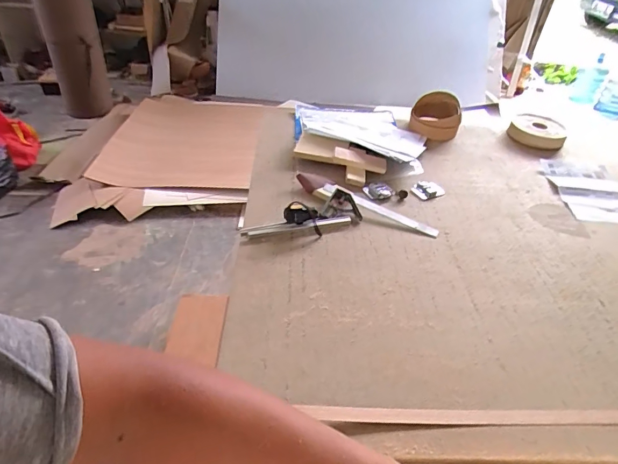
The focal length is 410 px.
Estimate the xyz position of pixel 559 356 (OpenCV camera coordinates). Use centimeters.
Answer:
(45.2, 22.4, 74.4)

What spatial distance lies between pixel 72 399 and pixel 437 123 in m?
1.420

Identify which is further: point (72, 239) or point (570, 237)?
point (72, 239)

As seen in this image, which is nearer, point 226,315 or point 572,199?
point 226,315

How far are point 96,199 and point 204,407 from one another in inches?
94.80

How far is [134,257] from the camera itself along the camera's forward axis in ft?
6.522

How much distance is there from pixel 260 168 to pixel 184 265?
41.13 inches

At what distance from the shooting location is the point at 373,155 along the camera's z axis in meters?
1.216

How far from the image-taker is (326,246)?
3.058 ft

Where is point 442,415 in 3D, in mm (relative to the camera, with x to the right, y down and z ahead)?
(205, 282, 633)

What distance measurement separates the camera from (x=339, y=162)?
1179 millimetres

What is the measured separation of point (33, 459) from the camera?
212 millimetres

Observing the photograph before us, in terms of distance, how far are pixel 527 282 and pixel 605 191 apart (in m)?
0.578

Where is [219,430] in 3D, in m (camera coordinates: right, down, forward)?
(-0.058, 0.128, 0.266)

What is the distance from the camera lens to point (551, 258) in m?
0.973

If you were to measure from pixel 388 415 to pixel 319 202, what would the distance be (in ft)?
1.785

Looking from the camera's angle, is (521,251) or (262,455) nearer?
(262,455)

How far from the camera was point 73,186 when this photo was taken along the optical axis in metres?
2.445

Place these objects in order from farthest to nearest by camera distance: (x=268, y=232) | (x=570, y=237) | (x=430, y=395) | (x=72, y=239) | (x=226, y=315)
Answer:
(x=72, y=239), (x=570, y=237), (x=268, y=232), (x=226, y=315), (x=430, y=395)

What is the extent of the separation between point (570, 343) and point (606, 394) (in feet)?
0.344

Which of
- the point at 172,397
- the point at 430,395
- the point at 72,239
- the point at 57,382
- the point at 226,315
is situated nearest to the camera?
the point at 57,382

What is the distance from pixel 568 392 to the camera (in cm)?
68.7

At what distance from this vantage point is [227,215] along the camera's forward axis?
2.379 metres
